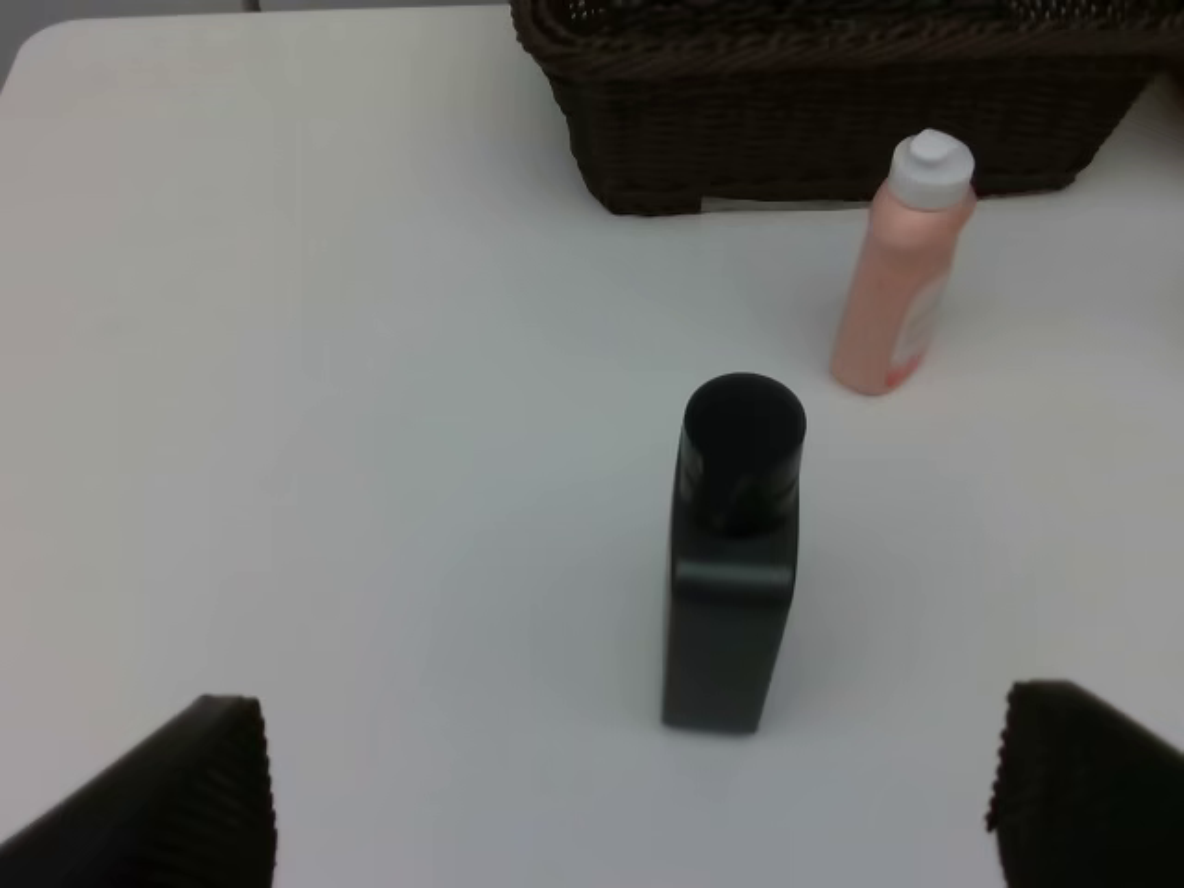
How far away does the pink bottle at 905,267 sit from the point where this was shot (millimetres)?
402 millimetres.

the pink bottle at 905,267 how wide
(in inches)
1.3 inches.

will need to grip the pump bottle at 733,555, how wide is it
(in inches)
1.3 inches.

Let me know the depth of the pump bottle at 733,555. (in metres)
0.294 metres.

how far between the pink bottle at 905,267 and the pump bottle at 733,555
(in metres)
0.160 metres.

